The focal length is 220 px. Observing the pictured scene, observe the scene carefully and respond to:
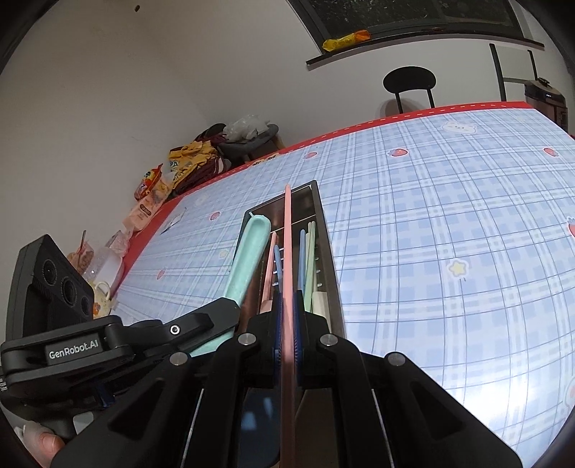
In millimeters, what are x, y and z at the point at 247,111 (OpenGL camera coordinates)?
(-229, 760, -1152)

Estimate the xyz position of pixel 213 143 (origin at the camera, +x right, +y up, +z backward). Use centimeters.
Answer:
(-37.6, 49.2, -102.5)

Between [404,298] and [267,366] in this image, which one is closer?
[267,366]

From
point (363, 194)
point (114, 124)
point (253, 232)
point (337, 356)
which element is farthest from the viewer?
point (114, 124)

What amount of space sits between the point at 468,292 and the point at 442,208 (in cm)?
9.6

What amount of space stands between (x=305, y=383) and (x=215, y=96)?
1470 mm

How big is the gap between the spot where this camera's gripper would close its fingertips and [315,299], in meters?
0.041

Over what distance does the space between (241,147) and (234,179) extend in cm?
55.3

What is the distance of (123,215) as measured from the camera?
0.794 m

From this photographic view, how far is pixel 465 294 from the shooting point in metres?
0.118

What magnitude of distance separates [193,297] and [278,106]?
1163 millimetres

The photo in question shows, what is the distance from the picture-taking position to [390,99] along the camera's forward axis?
882 mm

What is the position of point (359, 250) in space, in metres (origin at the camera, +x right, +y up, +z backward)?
(0.070, -0.010, -0.201)

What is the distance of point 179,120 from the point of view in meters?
1.084

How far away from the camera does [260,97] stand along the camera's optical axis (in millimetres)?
1068

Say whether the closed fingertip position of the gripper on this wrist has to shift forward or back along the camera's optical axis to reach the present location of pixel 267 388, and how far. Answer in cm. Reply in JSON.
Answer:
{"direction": "back", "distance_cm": 6.0}

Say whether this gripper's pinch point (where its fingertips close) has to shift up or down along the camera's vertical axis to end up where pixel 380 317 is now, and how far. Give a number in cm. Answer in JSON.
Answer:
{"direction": "down", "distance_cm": 2.1}

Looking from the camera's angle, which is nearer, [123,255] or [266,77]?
[123,255]

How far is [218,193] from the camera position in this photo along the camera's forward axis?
20.77 inches

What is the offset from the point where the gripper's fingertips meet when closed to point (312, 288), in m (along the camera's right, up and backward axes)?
(0.020, -0.004, -0.048)

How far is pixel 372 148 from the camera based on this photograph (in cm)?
32.5

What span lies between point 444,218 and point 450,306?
91mm

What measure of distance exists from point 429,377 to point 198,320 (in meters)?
0.106

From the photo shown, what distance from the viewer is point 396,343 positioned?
12.6cm

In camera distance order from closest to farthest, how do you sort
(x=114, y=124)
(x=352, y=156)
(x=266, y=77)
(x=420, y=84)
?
(x=352, y=156) → (x=420, y=84) → (x=114, y=124) → (x=266, y=77)

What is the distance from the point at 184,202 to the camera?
655 mm

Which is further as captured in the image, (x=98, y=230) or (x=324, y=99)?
(x=324, y=99)
